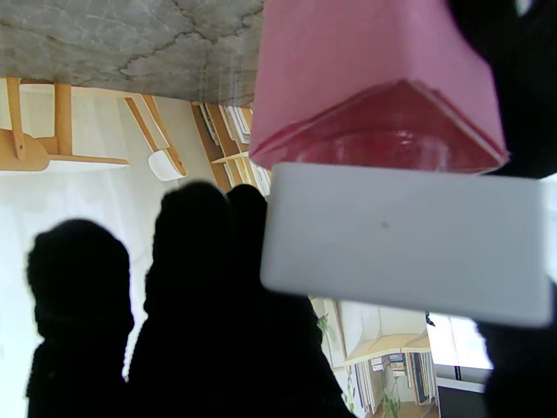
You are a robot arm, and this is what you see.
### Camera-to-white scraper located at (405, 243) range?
7 cm

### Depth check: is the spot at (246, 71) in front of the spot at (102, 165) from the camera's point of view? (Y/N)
N

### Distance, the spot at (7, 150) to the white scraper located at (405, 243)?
41 cm

